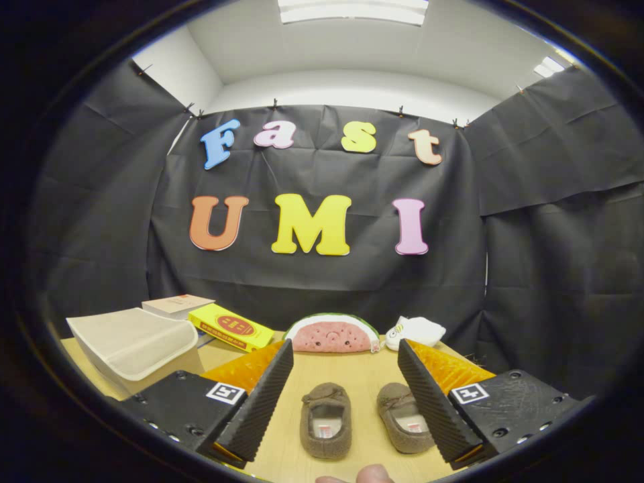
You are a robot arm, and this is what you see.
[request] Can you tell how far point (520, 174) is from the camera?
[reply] Roughly 59 cm.
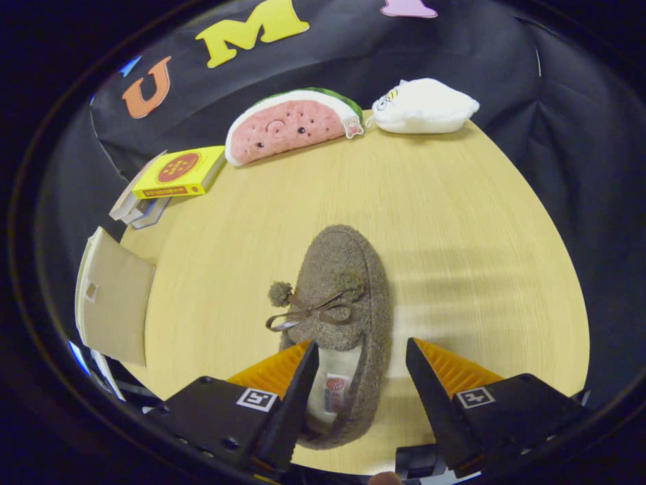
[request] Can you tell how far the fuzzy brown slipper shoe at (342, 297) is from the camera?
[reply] Roughly 17 cm.
